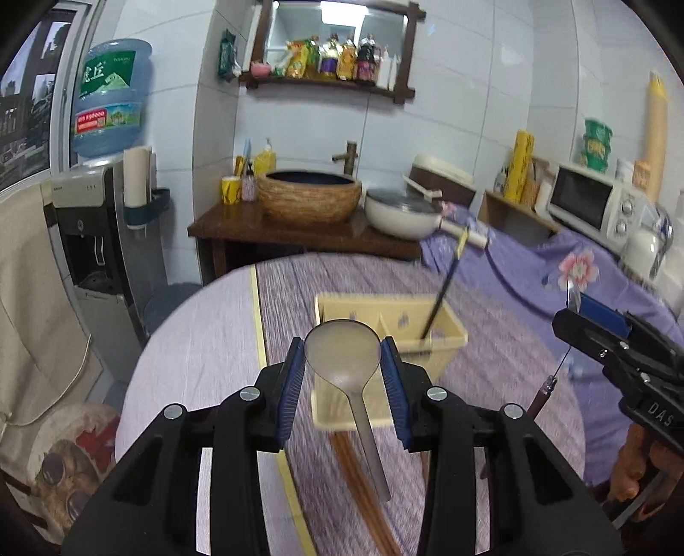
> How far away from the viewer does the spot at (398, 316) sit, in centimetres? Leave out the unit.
28.3
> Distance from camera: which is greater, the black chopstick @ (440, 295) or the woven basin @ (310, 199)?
woven basin
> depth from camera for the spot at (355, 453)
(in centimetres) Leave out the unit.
25.2
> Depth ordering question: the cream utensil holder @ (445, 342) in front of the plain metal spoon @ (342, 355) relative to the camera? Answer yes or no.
no
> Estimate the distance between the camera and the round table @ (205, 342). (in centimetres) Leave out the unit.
36.3
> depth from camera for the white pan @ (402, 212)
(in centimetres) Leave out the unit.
79.5
